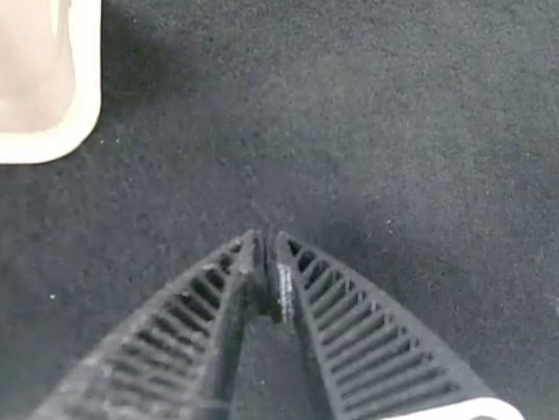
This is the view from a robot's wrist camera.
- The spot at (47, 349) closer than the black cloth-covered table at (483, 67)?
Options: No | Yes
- Yes
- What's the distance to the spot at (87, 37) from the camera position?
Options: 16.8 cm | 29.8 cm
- 16.8 cm
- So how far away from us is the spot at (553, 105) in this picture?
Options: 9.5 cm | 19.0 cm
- 19.0 cm
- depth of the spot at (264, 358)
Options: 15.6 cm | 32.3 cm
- 15.6 cm
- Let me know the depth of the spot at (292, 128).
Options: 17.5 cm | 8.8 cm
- 17.5 cm
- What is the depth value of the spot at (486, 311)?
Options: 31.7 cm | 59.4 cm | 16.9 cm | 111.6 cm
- 16.9 cm
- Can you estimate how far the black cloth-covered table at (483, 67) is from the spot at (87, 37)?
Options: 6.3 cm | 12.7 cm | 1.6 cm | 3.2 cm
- 12.7 cm
